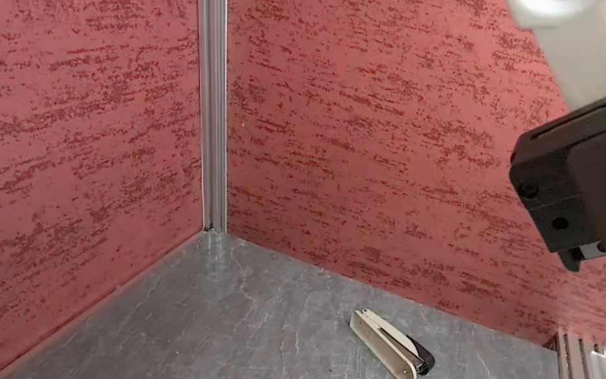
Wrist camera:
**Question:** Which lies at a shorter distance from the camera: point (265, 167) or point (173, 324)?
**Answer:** point (173, 324)

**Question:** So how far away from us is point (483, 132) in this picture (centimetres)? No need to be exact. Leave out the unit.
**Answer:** 69

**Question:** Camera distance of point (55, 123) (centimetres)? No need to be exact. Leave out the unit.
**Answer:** 63

